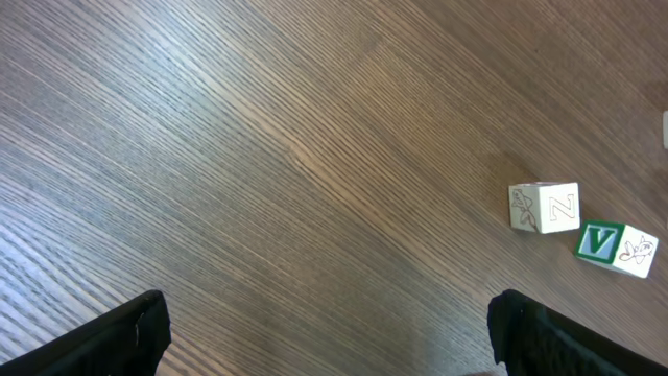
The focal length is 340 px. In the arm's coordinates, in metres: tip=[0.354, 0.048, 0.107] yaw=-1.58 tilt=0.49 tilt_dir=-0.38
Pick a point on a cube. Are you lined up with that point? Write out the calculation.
Cube: pixel (544, 202)
Where the gripper would land: (297, 241)
Offset right in the image ≈ 0.152 m
Offset up in the image ≈ 0.026 m
Image right, in the arm's axes = (cos(yaw), sin(yaw)) = (cos(-1.58), sin(-1.58)) = (-0.009, -1.000)
Image up, in the arm's axes = (-sin(yaw), cos(yaw)) = (1.000, -0.009)
Move = offset right × image right + offset up × image up = 0.152 × (-0.009, -1.000) + 0.026 × (1.000, -0.009) = (0.025, -0.152) m
Target = tip + move = (0.354, 0.048) + (0.025, -0.152) = (0.379, -0.104) m
Length of the move = √(0.025² + (-0.152)²) = 0.154 m
Lined up (within 0.02 m)? 0.154 ≥ 0.02, so no
